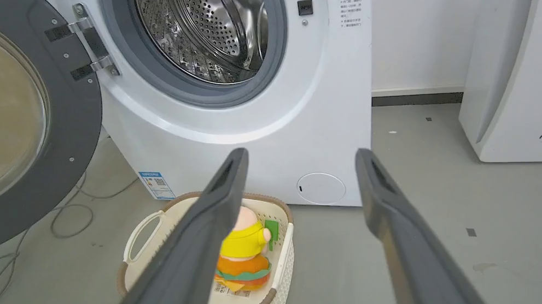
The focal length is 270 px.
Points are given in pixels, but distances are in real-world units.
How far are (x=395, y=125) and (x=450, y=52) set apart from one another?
29.2 centimetres

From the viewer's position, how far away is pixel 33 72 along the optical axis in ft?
1.486

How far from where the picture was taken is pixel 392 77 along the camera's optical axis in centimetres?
91.0

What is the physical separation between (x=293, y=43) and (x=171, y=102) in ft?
0.988

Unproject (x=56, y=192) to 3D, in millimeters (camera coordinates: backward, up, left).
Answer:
(-534, -75, 403)

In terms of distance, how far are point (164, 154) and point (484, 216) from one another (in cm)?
76.9

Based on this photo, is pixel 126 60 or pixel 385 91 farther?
pixel 385 91

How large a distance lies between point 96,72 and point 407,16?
2.765 feet

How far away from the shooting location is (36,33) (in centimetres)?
44.5

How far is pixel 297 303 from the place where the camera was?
1.753 ft

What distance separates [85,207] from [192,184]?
1.507ft

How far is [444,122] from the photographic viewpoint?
33.57 inches

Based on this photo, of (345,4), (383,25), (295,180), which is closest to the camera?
(345,4)

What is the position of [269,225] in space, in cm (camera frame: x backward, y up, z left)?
(-55.7, -15.0, 0.3)

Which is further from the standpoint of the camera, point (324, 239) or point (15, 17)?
point (324, 239)

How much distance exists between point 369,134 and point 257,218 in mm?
288

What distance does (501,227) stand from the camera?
21.40 inches

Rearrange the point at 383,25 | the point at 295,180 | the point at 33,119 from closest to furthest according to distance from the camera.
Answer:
the point at 33,119, the point at 295,180, the point at 383,25

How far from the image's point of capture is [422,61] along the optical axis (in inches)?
33.42

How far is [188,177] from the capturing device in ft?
2.334

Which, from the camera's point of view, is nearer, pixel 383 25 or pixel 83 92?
pixel 83 92

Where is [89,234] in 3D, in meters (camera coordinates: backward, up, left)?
(-0.819, -0.238, 0.521)

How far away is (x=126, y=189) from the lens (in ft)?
3.118
